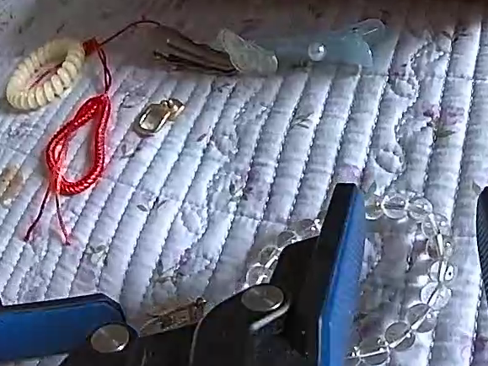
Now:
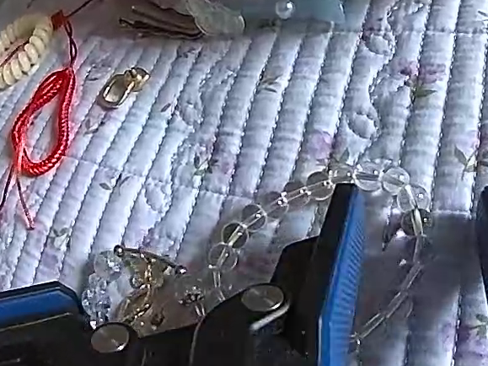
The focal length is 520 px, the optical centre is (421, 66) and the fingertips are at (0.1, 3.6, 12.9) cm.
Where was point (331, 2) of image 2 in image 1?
[360, 47]
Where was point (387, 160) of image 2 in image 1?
[411, 193]
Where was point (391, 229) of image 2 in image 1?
[415, 253]
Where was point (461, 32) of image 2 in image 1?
[478, 79]
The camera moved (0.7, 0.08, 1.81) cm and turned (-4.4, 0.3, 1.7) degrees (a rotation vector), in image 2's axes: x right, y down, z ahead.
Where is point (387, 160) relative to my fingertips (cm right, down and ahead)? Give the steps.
In image 1: (411, 193)
Lens distortion: small
Without the rotation = (411, 193) rotated by (4.4, -0.3, -1.7) degrees = (412, 152)
Disparity in x = 412 - 387 = 25 px
Pixels from centre = 412 - 421 = -9 px
Depth = (focal length * move right - pixels from centre * move ahead) / disparity = (520 * 0.7 - (-9) * 1.81) / 25 = (364 - (-16.29)) / 25 = 380.29 / 25 = 15.2 cm
Right of the camera = (x - centre x) * depth / focal length = (387 - 421) * 15.2 / 520 = -1.0 cm
Down from the camera = (y - centre y) * depth / focal length = (160 - 66) * 15.2 / 520 = 2.7 cm
Offset = (right, down, depth) - fingertips = (-1.0, 2.7, 15.2) - (0.1, 3.6, 12.9) = (-1.1, -0.9, 2.3) cm
Between the fingers? no
